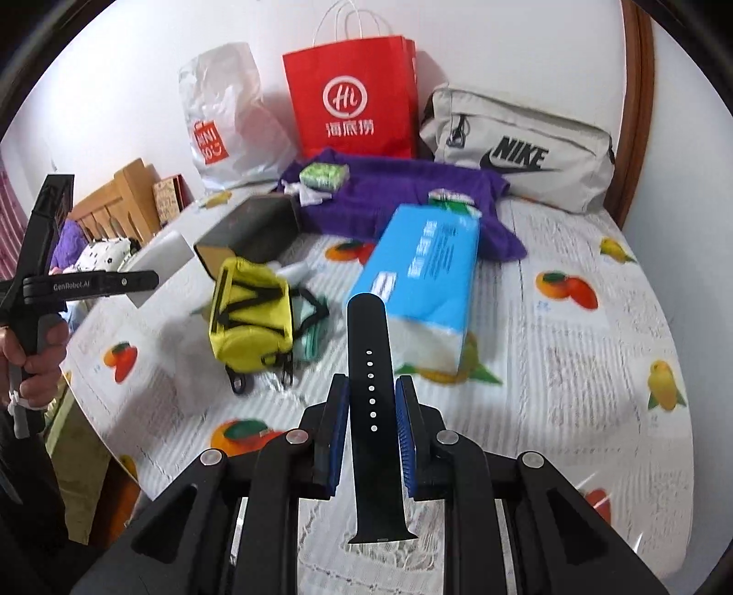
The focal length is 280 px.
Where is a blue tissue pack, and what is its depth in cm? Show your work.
Location: (421, 265)
Edges: (357, 280), (470, 294)
Apparent size = √((470 - 357)² + (294 - 280)²) = 114 px
Physical size ≈ 8.5 cm
Distance = focal length · physical size / apparent size = 280 · 8.5 / 114 = 20.9 cm
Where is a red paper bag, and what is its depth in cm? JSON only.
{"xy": [355, 89], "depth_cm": 38.7}
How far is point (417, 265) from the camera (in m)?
0.214
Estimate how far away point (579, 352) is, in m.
0.210
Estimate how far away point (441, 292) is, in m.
0.195
